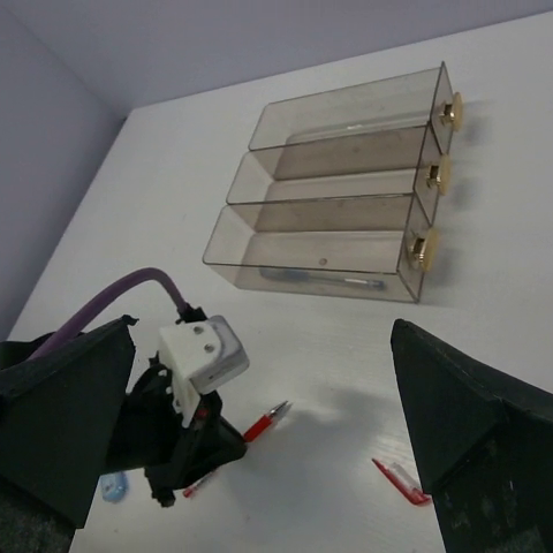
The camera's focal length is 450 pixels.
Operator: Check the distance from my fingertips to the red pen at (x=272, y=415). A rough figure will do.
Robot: ~30 centimeters
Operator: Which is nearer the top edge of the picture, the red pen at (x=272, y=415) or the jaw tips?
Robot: the jaw tips
